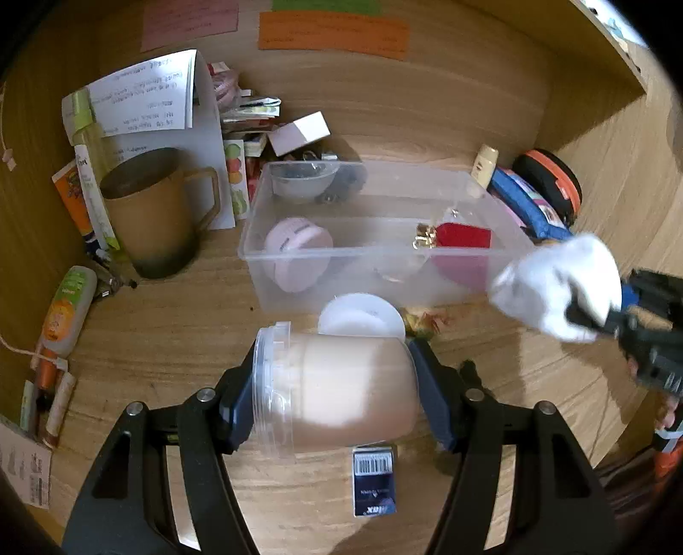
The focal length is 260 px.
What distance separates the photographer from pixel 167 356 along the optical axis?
17.8 centimetres

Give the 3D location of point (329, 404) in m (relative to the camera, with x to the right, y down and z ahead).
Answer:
(-0.004, 0.045, 0.085)

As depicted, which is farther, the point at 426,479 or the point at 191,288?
the point at 191,288

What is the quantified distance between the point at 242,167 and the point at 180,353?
0.656 feet

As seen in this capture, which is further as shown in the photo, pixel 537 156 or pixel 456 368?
pixel 537 156

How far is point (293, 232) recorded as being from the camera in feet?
0.650

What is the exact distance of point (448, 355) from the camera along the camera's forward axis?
20.6 cm

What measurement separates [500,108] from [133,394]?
0.628 meters

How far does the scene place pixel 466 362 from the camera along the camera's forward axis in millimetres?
200

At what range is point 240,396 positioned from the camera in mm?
74

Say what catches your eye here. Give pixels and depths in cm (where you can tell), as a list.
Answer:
- dark blue barcode box [374, 480]: 12.7 cm
- small bowl [301, 179]: 29.1 cm
- red pouch [463, 237]: 26.5 cm
- brown mug [154, 214]: 18.4 cm
- pink round case [297, 246]
- clear plastic bin [273, 239]

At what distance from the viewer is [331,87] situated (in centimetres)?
30.0

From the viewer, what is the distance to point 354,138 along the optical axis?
1.193 ft

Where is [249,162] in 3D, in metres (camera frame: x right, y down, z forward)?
(-0.103, -0.128, 0.263)

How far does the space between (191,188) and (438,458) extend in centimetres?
32.9

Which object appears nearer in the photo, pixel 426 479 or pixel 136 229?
pixel 426 479

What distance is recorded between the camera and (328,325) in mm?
184

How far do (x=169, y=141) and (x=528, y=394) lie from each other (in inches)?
16.89
